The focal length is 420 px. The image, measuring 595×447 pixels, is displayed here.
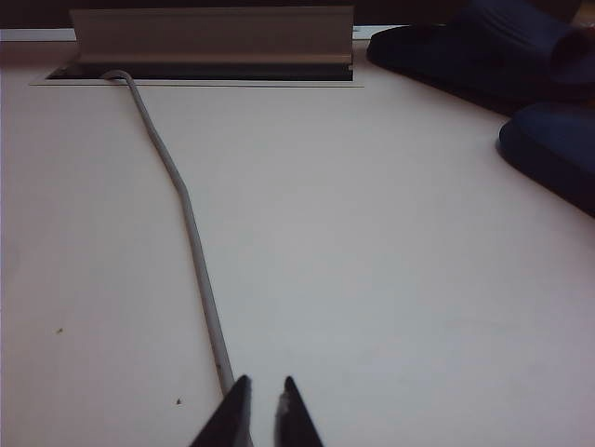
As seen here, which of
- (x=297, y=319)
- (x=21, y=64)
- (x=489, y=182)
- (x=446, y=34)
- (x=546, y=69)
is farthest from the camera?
(x=21, y=64)

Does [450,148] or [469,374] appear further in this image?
[450,148]

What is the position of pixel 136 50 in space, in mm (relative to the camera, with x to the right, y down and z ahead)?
(-225, -231, 575)

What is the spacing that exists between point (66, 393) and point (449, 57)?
43.8 cm

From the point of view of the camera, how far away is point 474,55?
0.42 metres

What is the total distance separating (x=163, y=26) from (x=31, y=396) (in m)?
0.49

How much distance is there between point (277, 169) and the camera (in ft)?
1.16

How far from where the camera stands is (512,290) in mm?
250

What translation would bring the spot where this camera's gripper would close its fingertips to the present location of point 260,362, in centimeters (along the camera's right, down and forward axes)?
(-1.3, 3.5, 12.2)

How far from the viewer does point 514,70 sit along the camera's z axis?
392 mm

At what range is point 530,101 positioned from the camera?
393 millimetres

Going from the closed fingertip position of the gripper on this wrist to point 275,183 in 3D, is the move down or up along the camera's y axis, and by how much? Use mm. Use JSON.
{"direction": "up", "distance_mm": 68}

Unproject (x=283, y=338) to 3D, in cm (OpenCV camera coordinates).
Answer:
(-1.1, 6.3, 22.9)

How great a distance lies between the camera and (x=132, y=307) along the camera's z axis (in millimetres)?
249

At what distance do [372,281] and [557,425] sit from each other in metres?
0.11

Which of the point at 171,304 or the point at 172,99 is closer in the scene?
the point at 171,304

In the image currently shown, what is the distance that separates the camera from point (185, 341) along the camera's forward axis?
230mm

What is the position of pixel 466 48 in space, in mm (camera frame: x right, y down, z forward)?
(163, -173, 424)

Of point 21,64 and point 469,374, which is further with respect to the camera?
point 21,64

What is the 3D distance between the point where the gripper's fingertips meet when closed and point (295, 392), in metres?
0.11

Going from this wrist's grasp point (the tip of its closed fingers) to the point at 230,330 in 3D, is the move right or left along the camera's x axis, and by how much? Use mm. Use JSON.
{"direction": "left", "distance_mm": 31}

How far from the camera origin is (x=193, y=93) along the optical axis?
0.48 metres

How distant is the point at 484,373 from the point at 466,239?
99 millimetres

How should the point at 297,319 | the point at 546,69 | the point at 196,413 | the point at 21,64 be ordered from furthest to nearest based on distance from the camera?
1. the point at 21,64
2. the point at 546,69
3. the point at 297,319
4. the point at 196,413

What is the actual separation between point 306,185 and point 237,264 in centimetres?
9.6

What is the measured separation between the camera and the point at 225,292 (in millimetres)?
254

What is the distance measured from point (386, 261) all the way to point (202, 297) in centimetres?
11.7
